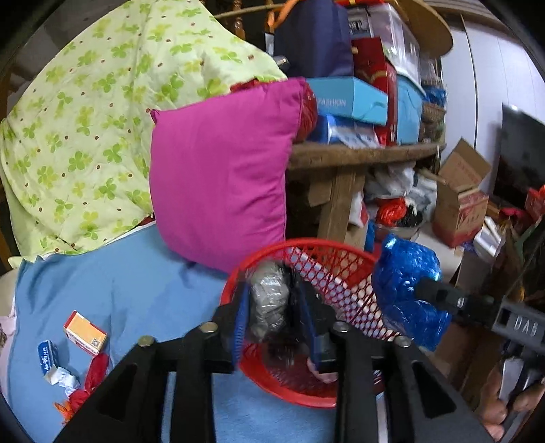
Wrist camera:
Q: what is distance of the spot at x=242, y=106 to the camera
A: about 27.2cm
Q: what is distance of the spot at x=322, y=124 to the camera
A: about 46.9cm
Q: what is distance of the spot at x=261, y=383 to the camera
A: about 14.6cm
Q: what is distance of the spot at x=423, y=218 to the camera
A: about 116.2cm
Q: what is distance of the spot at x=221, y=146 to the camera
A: about 29.4cm
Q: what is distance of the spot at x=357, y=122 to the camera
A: about 51.9cm
